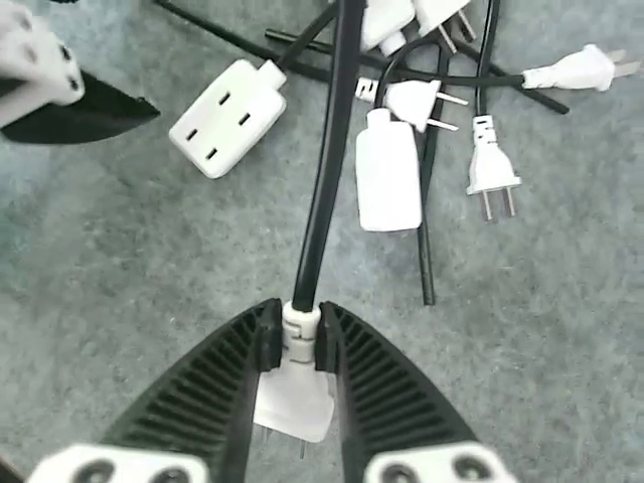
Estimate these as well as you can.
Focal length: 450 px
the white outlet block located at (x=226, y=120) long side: 5.8 cm
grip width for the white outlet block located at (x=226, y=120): 3.3 cm
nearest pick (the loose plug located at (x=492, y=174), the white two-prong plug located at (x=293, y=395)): the white two-prong plug
